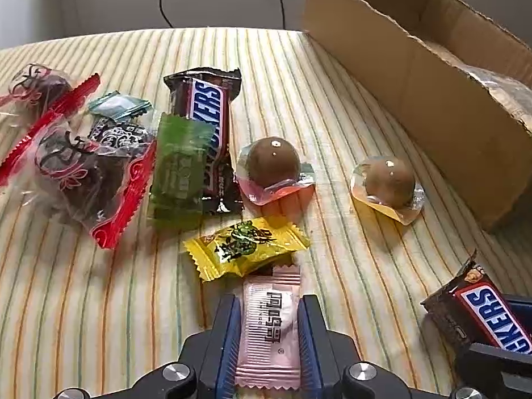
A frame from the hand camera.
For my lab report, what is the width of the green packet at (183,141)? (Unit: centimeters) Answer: 2.1 centimeters.
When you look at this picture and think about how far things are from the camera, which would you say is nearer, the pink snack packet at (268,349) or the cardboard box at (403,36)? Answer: The pink snack packet.
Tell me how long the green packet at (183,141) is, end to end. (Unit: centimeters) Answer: 4.4 centimeters.
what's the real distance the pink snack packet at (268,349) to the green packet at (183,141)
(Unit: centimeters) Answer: 8.9 centimeters.
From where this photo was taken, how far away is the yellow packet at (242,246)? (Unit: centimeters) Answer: 13.5 centimeters.
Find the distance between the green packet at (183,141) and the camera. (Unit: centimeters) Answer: 14.0 centimeters.
